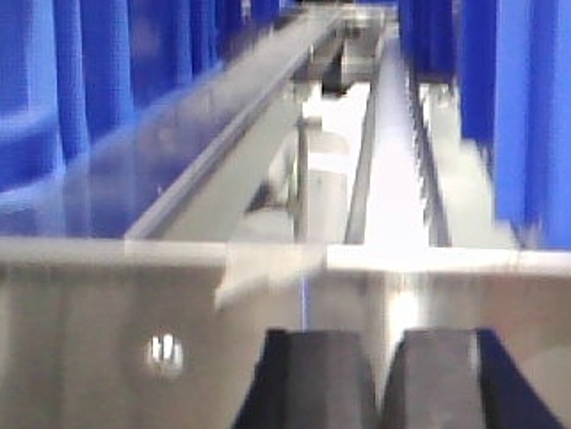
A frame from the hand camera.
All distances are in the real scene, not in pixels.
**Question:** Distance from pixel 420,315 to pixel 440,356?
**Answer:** 99 millimetres

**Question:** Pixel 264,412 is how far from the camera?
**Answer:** 94 millimetres

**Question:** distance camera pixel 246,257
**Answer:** 204 millimetres

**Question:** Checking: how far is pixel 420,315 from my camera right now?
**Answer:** 198 millimetres

